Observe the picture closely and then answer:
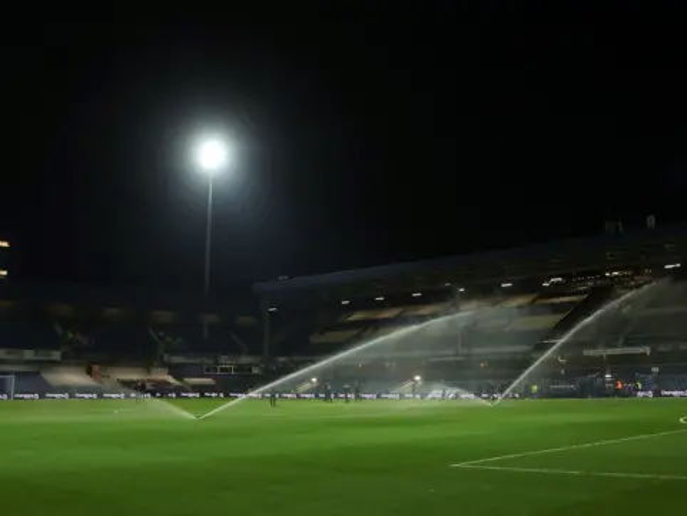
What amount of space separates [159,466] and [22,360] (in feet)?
229

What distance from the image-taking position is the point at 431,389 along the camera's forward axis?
3115 inches

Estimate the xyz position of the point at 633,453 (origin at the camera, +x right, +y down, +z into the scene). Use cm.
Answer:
(644, 434, 1626)

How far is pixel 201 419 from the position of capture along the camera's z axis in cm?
3549

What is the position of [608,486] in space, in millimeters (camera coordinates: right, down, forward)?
(4107, 3530, 11330)

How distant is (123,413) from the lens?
137 ft

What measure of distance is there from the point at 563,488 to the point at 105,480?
7.81m

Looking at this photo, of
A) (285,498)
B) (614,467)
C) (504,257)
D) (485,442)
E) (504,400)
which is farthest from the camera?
(504,257)

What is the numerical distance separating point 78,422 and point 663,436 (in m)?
23.9

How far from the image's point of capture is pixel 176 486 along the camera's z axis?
1238 centimetres

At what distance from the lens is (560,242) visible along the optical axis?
70980 millimetres

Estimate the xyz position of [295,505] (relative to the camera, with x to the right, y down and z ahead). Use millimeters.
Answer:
(-664, 3432, 10313)

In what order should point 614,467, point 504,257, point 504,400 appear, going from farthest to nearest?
point 504,257
point 504,400
point 614,467

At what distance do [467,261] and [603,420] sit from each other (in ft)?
159

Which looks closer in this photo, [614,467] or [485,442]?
[614,467]

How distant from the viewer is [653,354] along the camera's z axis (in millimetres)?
66579

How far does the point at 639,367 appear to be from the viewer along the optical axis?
66.9 meters

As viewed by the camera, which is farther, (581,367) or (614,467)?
(581,367)

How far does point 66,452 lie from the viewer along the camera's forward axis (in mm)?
18726

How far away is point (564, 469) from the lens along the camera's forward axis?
13.5m

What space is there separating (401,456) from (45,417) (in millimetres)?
26047

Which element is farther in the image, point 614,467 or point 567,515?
point 614,467

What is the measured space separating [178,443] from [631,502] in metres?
14.4
